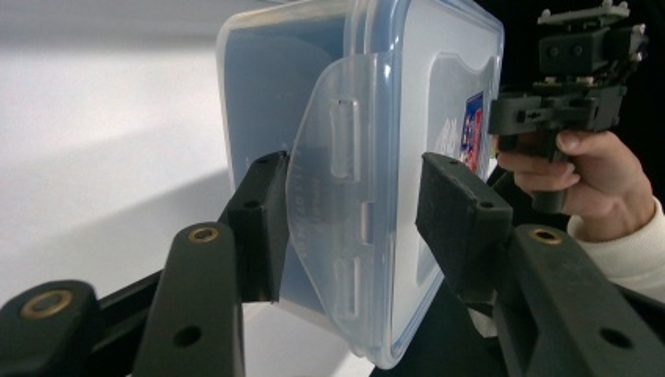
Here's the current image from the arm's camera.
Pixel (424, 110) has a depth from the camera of 14 cm.
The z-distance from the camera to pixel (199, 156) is 19 cm.
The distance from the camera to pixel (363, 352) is 14 cm.
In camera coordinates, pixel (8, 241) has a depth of 12 cm.
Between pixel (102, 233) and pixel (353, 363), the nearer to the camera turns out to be pixel (102, 233).
